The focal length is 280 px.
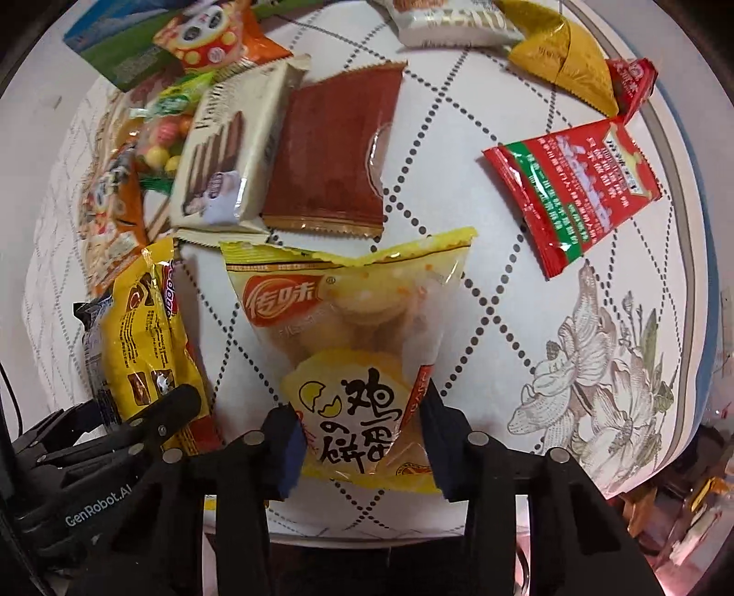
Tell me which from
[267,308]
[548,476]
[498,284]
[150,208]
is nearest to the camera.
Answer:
[548,476]

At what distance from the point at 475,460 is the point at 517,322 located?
59 mm

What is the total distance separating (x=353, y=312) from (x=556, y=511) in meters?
0.077

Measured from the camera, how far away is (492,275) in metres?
0.100

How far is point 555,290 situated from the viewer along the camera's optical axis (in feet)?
0.317

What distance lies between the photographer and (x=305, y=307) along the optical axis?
0.260 ft

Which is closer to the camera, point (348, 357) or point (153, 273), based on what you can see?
point (348, 357)

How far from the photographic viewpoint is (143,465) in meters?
0.062

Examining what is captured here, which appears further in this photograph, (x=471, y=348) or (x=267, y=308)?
(x=471, y=348)

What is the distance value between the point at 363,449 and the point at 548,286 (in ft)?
0.312

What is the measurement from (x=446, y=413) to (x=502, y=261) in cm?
6.0

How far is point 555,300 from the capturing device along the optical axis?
97 millimetres

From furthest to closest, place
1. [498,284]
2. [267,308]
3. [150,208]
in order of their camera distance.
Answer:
[150,208] > [498,284] > [267,308]

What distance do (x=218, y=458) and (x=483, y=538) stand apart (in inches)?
2.71

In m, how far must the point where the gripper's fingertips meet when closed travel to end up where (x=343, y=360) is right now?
0.053

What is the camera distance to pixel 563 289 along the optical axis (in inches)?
3.78

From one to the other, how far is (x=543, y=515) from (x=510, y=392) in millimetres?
61

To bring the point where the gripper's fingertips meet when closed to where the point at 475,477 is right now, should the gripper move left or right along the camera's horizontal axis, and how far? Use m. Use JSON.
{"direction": "right", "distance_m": 0.027}

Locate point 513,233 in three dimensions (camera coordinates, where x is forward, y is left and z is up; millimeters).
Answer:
(98, -59, 30)

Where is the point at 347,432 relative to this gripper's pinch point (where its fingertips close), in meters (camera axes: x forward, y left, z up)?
(-0.041, 0.007, -0.004)

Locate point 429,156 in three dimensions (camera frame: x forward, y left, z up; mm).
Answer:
(102, -26, 63)

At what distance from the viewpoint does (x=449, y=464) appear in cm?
6.6

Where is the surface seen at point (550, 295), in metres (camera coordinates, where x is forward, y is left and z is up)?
(0.097, -0.075, 0.006)

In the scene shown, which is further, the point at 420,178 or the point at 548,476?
the point at 420,178

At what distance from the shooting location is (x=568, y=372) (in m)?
0.097

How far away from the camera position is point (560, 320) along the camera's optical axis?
3.81 inches
